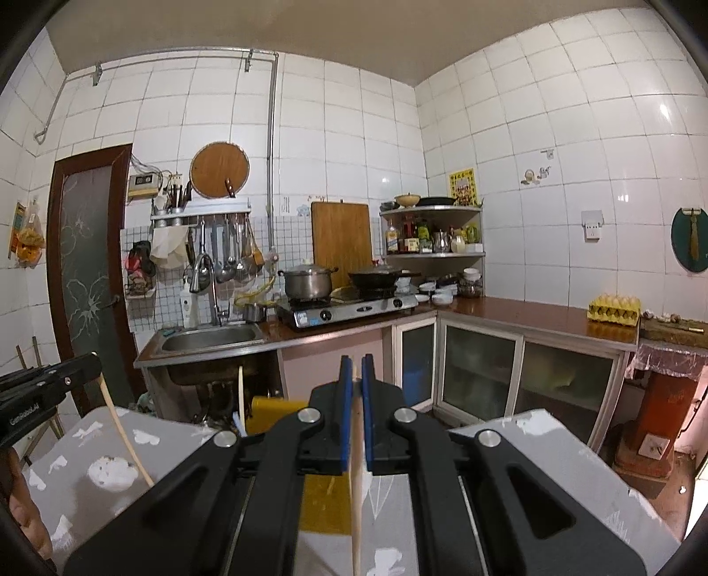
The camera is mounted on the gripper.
The distance between the lens and the yellow holder at (270, 414) is 1.0 ft.
The distance from the camera to the spot at pixel (187, 92) is 3.8 ft.
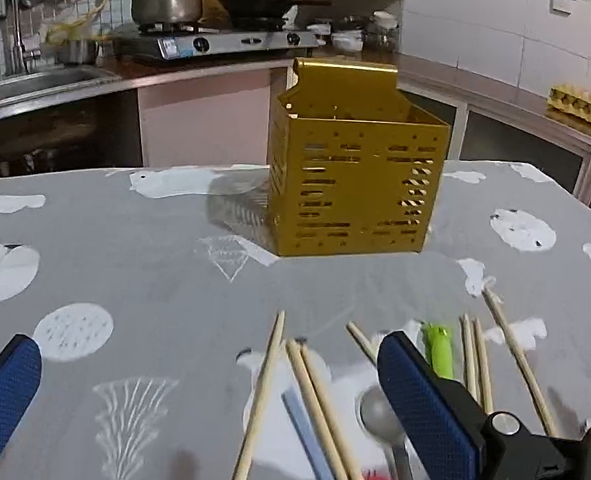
The distance between the lens and the grey patterned tablecloth at (140, 277) is 1.1 ft.
The distance from the camera to the spot at pixel (373, 56) is 5.5 ft.
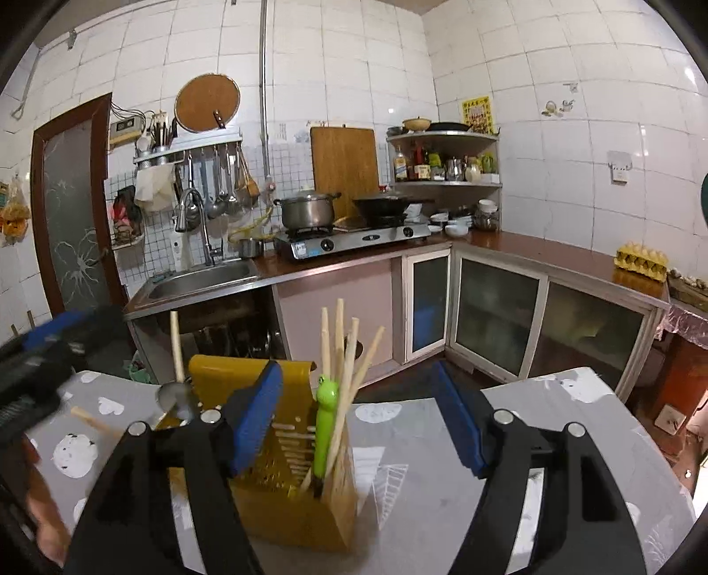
The distance between the lens and the green frog-topped utensil at (325, 424) is 0.5 ft.
The distance from the camera to the metal spoon at (175, 398) is 0.6 ft.
